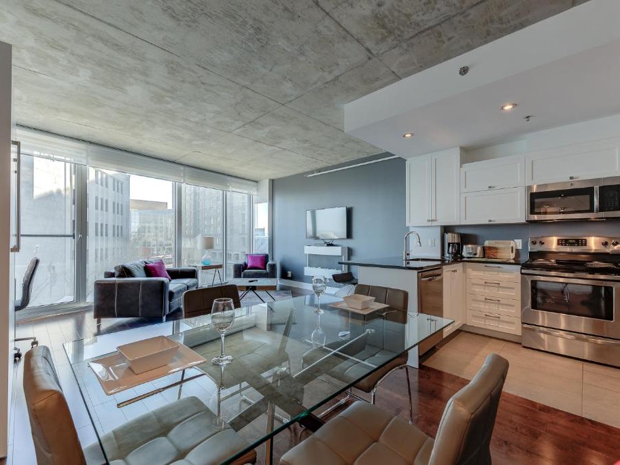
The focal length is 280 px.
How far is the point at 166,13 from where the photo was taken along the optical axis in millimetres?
1984

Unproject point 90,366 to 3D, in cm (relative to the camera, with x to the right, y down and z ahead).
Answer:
(-85, 52, 109)

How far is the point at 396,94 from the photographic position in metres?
2.77

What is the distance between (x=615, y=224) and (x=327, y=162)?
4.23 meters

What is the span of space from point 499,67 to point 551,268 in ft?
6.99

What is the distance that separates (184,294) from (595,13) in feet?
10.7

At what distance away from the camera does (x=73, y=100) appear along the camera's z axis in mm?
3223

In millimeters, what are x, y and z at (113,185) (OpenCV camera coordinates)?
(-3466, -822, 4966)

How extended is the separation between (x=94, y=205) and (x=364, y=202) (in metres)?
4.71

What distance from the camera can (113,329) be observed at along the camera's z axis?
12.0 feet

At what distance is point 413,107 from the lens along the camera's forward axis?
8.68 ft

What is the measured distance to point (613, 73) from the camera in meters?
2.09

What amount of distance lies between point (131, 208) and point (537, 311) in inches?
246

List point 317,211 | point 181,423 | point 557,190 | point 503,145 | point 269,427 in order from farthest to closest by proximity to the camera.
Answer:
point 317,211 → point 503,145 → point 557,190 → point 181,423 → point 269,427

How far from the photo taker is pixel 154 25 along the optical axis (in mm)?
2092

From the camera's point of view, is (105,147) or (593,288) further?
(105,147)

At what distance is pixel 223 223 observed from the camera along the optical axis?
6723 millimetres

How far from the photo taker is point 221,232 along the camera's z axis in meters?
6.67

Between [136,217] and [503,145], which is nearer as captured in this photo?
[503,145]

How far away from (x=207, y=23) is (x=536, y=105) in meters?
2.87

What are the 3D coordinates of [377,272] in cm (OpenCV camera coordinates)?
(73, 43, 306)

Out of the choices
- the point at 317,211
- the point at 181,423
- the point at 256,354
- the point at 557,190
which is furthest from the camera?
the point at 317,211

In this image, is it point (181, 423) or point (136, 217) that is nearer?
point (181, 423)
